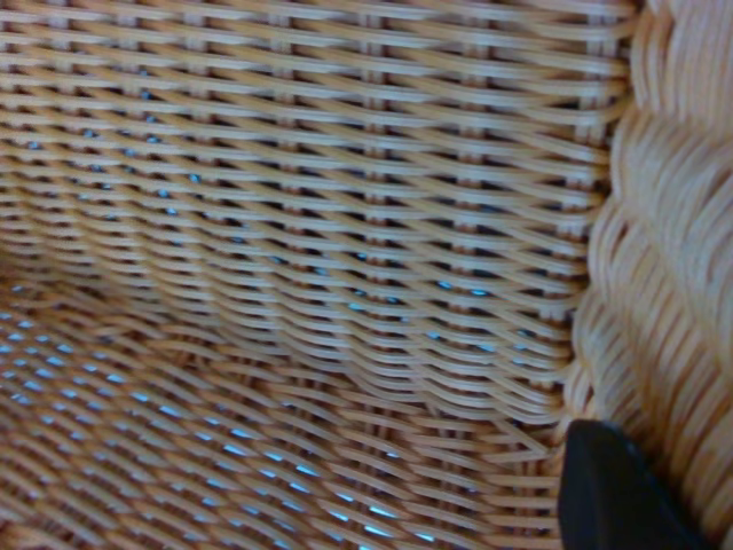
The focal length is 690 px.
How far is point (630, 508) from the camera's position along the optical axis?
94 mm

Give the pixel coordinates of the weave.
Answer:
(286,228)
